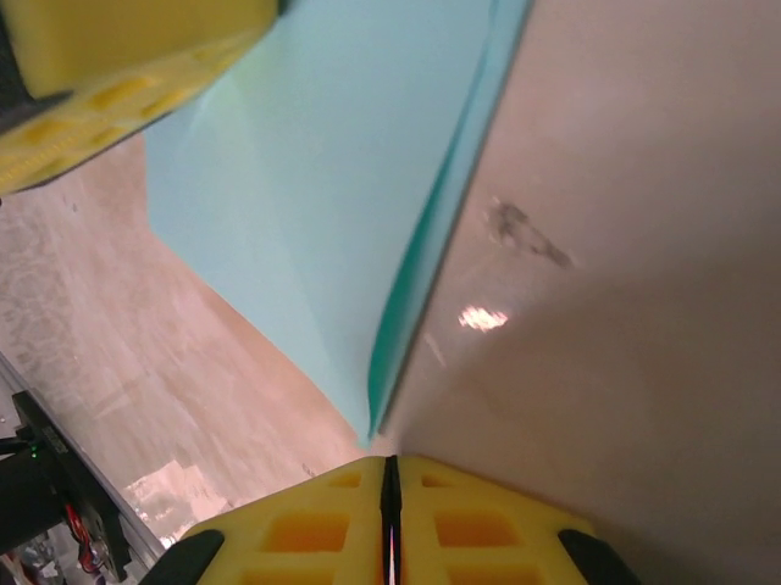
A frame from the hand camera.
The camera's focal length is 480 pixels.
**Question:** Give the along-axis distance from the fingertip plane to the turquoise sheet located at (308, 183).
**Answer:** 2 centimetres or so.

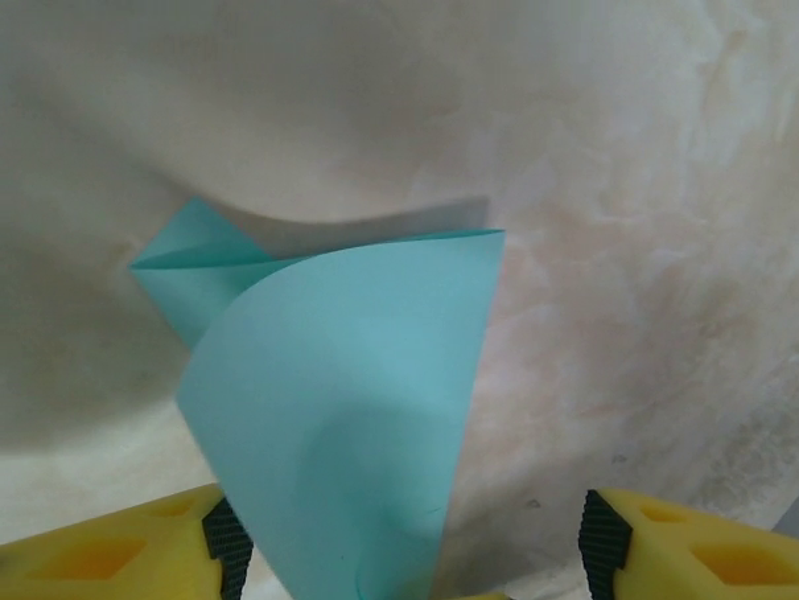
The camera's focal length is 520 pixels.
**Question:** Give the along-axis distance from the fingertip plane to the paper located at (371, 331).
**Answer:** 3 centimetres or so.

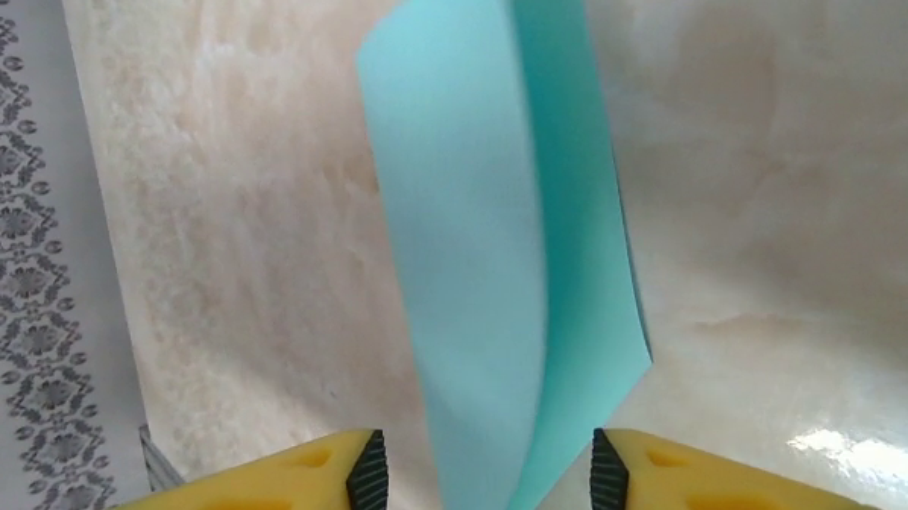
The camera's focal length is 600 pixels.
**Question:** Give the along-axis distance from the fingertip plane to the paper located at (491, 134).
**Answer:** 8 centimetres or so.

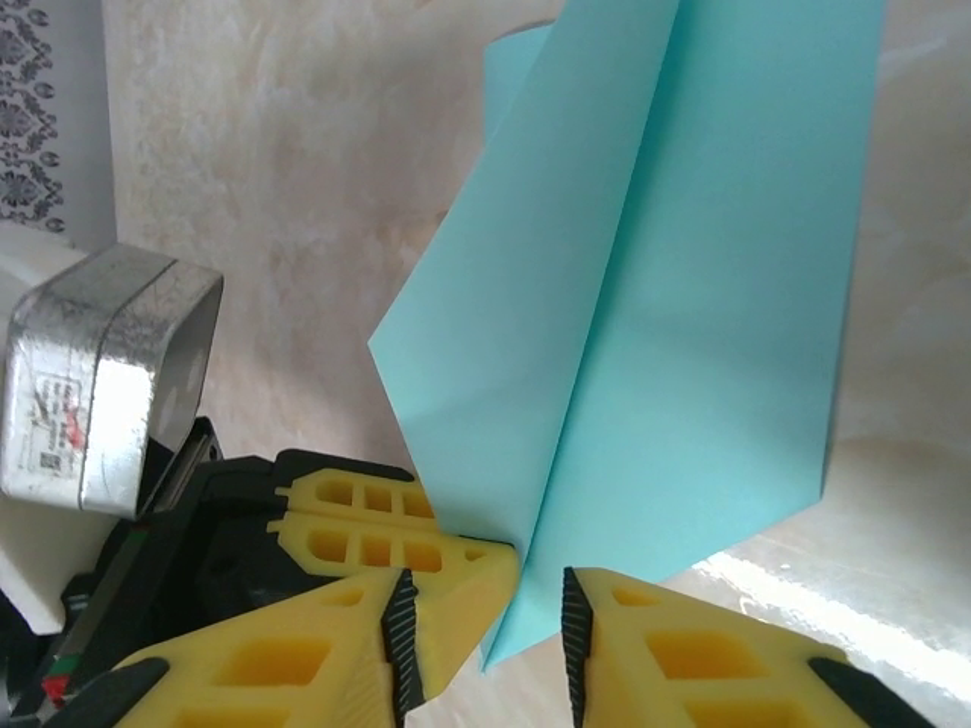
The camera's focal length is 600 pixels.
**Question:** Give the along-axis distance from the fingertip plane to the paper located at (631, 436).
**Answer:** 5 centimetres or so.

